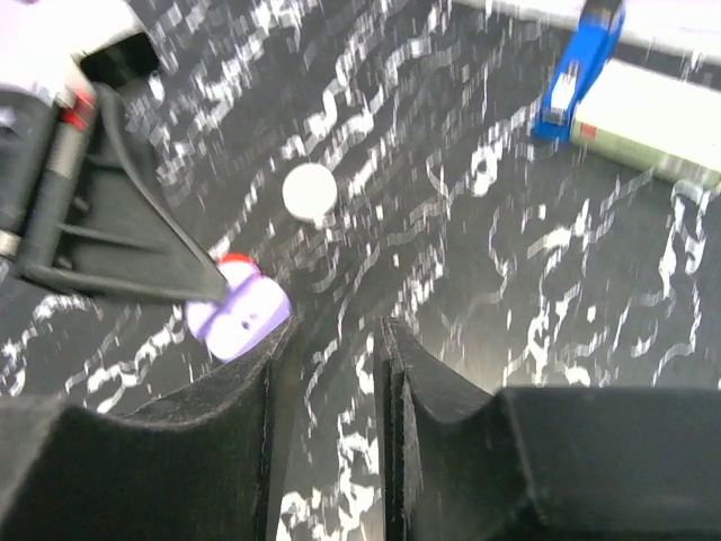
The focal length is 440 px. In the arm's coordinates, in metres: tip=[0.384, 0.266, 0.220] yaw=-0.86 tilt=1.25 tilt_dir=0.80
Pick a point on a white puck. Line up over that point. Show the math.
White puck: pixel (309, 186)
Going straight down, the gripper lands at: (413, 389)
Gap right in the picture ≈ -0.082 m
Gap up in the picture ≈ 0.180 m
Picture right, in the arm's axes = (cos(yaw), sin(yaw)) = (cos(-0.86), sin(-0.86)) = (0.652, -0.758)
Picture up, in the arm's axes = (-sin(yaw), cos(yaw)) = (0.758, 0.652)
Move = gap right × picture right + gap up × picture up = -0.082 × (0.652, -0.758) + 0.180 × (0.758, 0.652) = (0.083, 0.180) m
Target = tip + move = (0.384, 0.266) + (0.083, 0.180) = (0.467, 0.446) m
Length of the move = √(0.083² + 0.180²) = 0.198 m
Lined up already (within 0.02 m)? 0.198 ≥ 0.02, so no
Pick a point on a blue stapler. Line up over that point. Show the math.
Blue stapler: pixel (594, 40)
Going straight down, the gripper lands at: (413, 389)
Gap right in the picture ≈ 0.166 m
Gap up in the picture ≈ 0.261 m
Picture right, in the arm's axes = (cos(yaw), sin(yaw)) = (cos(-0.86), sin(-0.86)) = (0.652, -0.758)
Picture up, in the arm's axes = (-sin(yaw), cos(yaw)) = (0.758, 0.652)
Move = gap right × picture right + gap up × picture up = 0.166 × (0.652, -0.758) + 0.261 × (0.758, 0.652) = (0.306, 0.044) m
Target = tip + move = (0.384, 0.266) + (0.306, 0.044) = (0.690, 0.310) m
Length of the move = √(0.306² + 0.044²) = 0.309 m
Lined up already (within 0.02 m)? 0.309 ≥ 0.02, so no
